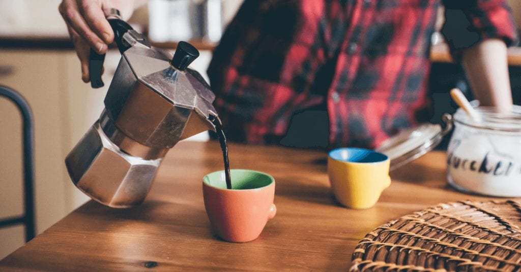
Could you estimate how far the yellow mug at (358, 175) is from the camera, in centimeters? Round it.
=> 64 centimetres
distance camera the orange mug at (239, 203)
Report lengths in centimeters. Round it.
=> 56 centimetres
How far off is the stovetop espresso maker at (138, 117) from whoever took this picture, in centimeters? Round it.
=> 57 centimetres
